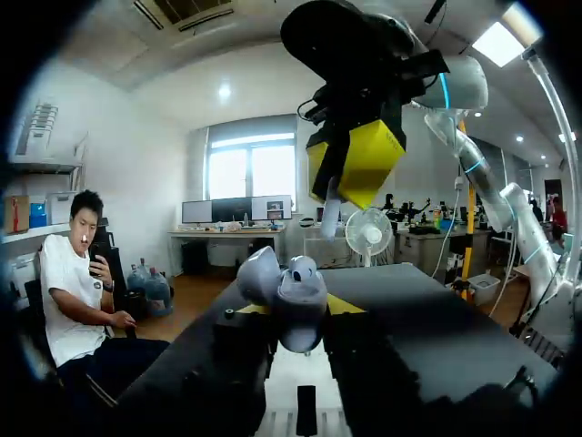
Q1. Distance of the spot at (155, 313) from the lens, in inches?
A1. 52.9

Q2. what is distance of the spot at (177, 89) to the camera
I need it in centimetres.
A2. 163.7

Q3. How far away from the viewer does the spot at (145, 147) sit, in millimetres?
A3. 1827

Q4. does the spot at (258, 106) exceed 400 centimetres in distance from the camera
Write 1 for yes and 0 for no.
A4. 0

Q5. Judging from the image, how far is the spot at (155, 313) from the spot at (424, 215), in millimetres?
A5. 3552

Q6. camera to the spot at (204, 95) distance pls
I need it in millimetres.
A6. 1936

